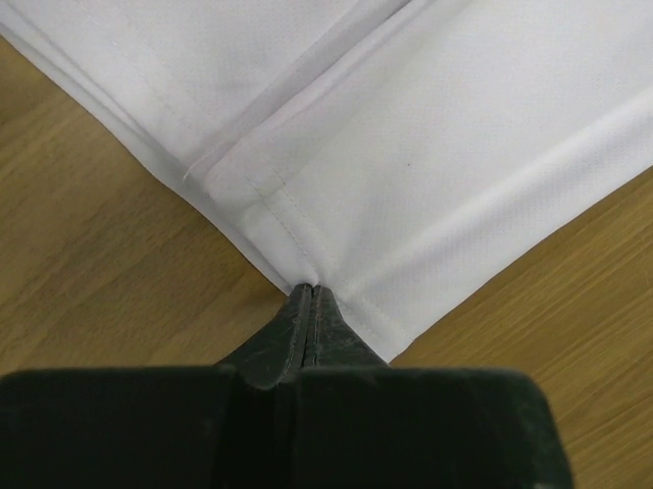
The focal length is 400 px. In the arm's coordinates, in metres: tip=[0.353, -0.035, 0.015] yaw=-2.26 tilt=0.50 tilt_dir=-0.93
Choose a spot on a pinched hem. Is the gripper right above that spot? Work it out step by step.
Pinched hem: at (307, 276)
Going straight down, the gripper lands at: (313, 290)
Error right in the image ≈ -0.002 m
Error up in the image ≈ 0.007 m
Image right, in the arm's axes = (cos(yaw), sin(yaw)) = (cos(-2.26), sin(-2.26)) = (-0.636, -0.772)
Image up, in the arm's axes = (-sin(yaw), cos(yaw)) = (0.772, -0.636)
Move = error right * image right + error up * image up = -0.002 * (-0.636, -0.772) + 0.007 * (0.772, -0.636) = (0.007, -0.003) m
New position = tip + move = (0.353, -0.035) + (0.007, -0.003) = (0.360, -0.038) m
Length of the move = sqrt(0.007^2 + (-0.003)^2) = 0.008 m
Lined up (within 0.02 m)? 0.008 < 0.02, so yes
